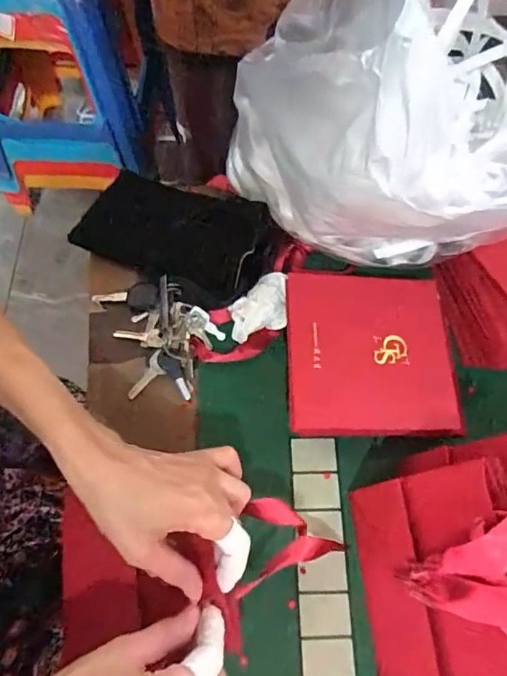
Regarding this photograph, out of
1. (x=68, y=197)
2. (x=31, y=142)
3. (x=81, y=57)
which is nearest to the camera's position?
(x=81, y=57)

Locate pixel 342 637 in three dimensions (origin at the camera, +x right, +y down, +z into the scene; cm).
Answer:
(6.9, 23.1, 38.4)

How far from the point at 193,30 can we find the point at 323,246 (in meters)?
0.215

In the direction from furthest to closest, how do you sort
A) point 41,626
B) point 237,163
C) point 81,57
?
point 81,57, point 237,163, point 41,626

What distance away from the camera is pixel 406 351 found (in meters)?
0.434

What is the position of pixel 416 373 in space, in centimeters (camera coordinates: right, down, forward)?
(14.1, 3.0, 43.0)

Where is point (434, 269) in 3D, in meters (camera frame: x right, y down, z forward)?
(0.170, -0.064, 0.467)

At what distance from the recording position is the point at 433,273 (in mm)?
469

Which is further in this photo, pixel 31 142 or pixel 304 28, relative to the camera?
pixel 31 142

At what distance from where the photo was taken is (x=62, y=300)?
3.443 ft

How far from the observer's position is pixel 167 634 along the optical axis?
1.081 feet

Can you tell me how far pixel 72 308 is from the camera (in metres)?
1.037

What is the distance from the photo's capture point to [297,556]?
0.373 meters

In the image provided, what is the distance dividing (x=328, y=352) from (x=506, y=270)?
0.170 m

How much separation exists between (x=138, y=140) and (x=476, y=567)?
3.405ft

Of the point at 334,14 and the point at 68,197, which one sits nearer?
the point at 334,14

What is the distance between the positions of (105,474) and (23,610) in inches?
7.35

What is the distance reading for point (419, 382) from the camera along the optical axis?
1.397 feet

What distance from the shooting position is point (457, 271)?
1.488 feet

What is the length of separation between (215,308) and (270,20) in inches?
9.73

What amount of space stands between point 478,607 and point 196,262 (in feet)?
1.194

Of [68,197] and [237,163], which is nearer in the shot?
[237,163]

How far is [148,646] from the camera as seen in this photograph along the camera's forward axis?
1.057 feet
